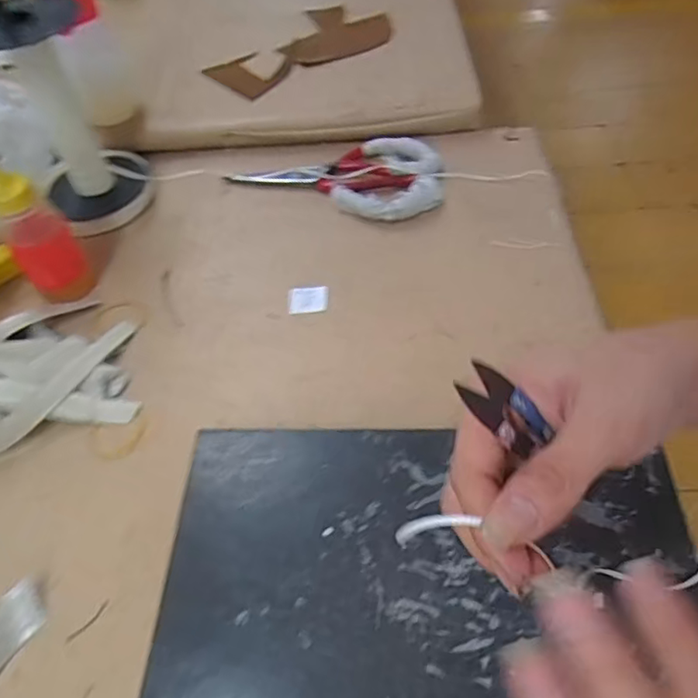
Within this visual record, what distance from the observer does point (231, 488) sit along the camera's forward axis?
1.238 feet

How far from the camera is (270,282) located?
50.9cm

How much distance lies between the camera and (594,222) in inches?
60.74

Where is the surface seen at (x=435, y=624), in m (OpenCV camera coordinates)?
(0.047, 0.151, 0.321)

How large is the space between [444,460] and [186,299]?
26.8 centimetres

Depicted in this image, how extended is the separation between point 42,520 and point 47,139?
337mm

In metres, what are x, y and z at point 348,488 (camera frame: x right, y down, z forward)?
(0.000, 0.088, 0.370)

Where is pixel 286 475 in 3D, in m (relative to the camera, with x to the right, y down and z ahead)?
(-0.041, 0.082, 0.379)

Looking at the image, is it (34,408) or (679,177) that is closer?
(34,408)

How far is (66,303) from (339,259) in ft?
0.79

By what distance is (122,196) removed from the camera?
1.845 feet

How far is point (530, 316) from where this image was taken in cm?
47.0

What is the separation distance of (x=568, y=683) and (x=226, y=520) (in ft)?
0.81

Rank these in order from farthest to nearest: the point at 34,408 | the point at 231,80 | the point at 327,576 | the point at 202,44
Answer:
the point at 202,44, the point at 231,80, the point at 34,408, the point at 327,576

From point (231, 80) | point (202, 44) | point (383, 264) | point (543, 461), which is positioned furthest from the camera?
point (202, 44)

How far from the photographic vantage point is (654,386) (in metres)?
0.22

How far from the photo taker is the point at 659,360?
0.23 meters

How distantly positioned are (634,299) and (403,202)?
3.919 feet

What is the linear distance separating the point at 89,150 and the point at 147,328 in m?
0.19

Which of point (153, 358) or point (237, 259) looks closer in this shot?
point (153, 358)

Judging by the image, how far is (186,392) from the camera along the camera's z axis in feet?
1.47

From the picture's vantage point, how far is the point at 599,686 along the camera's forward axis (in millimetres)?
159

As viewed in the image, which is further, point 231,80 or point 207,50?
point 207,50
